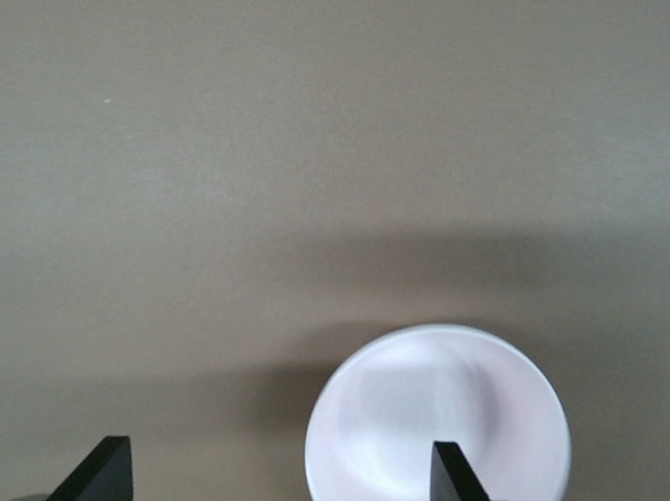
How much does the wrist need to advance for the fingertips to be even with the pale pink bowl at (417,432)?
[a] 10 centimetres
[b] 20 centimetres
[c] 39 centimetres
[a]

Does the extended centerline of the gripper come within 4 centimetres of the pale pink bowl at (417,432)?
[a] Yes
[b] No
[b]

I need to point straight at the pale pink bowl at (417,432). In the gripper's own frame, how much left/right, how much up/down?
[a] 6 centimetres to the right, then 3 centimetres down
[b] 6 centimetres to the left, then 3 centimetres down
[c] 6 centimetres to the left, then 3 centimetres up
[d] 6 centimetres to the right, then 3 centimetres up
[a]

